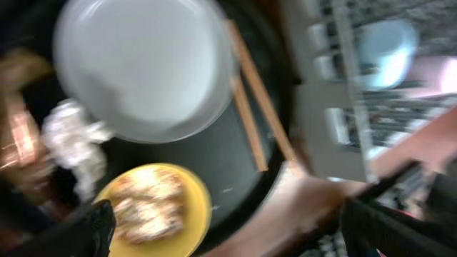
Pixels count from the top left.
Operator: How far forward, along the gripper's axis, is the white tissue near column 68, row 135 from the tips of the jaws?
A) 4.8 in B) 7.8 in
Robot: A)
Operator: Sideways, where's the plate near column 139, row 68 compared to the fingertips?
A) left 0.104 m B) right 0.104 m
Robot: A)
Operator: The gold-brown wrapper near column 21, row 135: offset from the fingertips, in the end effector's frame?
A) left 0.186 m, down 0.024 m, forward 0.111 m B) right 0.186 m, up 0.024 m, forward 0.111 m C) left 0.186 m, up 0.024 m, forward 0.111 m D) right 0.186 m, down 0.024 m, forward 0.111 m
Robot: A)
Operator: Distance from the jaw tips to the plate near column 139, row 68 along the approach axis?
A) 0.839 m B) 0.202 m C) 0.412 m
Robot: B)
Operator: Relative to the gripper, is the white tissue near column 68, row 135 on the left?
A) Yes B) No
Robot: A)
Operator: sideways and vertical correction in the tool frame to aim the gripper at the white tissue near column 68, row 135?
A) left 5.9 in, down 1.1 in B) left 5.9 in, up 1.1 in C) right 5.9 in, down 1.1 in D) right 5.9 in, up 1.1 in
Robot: A)
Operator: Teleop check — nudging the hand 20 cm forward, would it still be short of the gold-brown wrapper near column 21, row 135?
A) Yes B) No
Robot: B)
